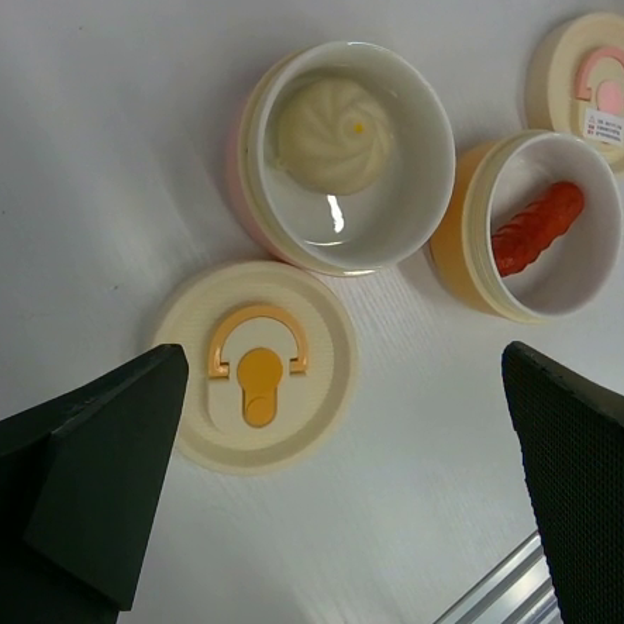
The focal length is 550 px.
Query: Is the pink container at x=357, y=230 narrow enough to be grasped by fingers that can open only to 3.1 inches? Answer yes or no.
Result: no
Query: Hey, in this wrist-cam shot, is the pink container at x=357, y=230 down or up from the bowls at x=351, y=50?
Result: down
